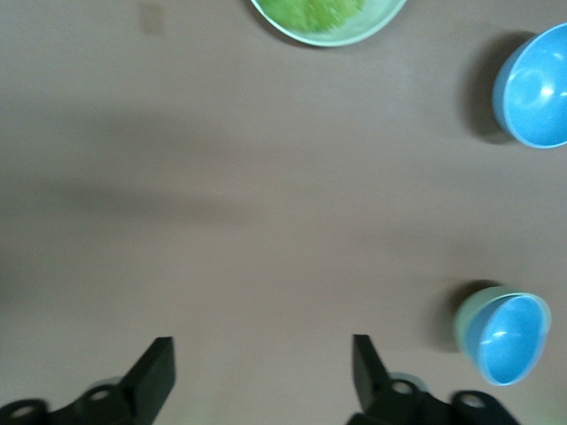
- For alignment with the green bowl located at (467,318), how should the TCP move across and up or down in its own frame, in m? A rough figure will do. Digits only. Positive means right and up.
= +0.27, -0.11
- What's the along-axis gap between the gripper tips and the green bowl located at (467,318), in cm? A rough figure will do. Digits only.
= 32
